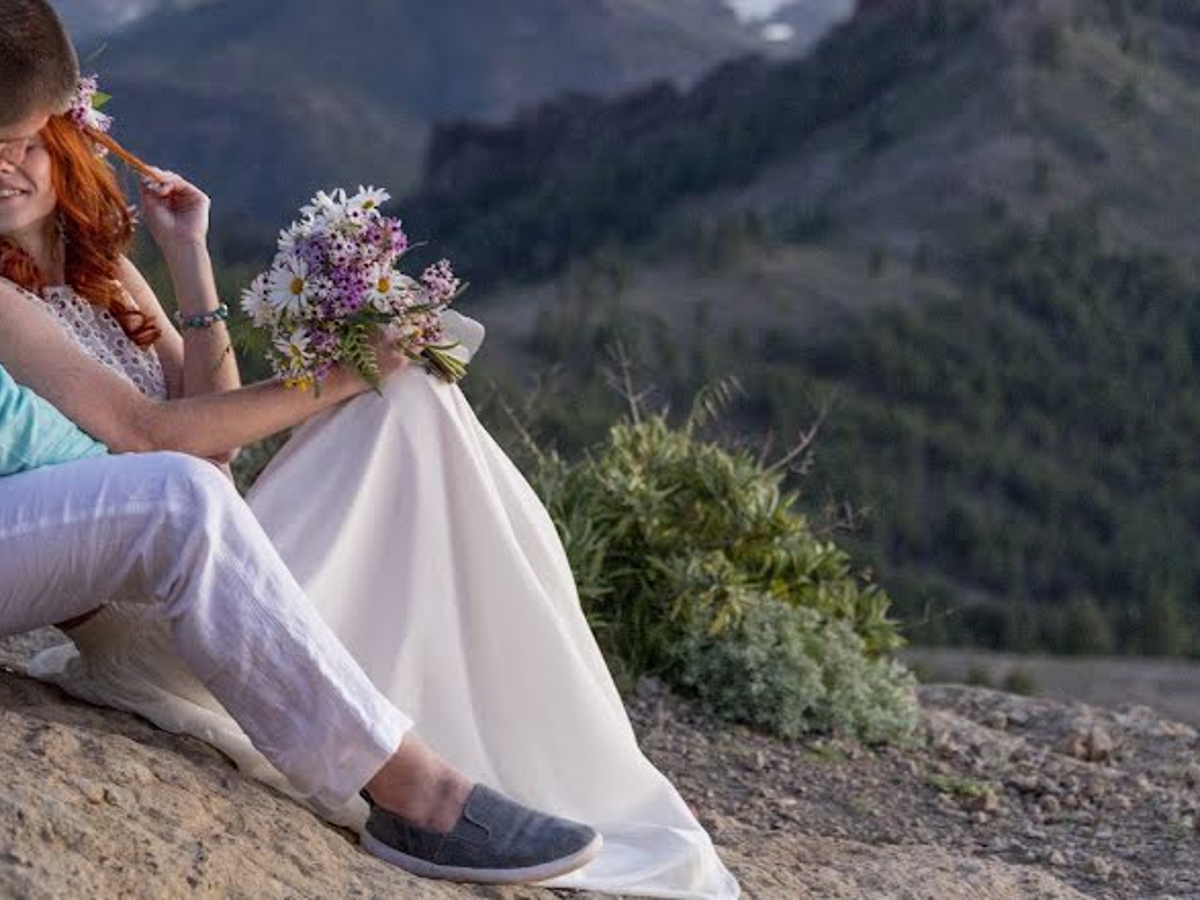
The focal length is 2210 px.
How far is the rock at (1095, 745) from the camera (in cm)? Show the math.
Opposite edges: (1065, 747), (1119, 748)
True span: about 19.6 cm
Span in pixels = sqrt((1119 - 1065)^2 + (748 - 747)^2) = 54 px
Distance from the camera = focal length * true span / span in pixels = 2210 * 19.6 / 54 = 802.1 cm
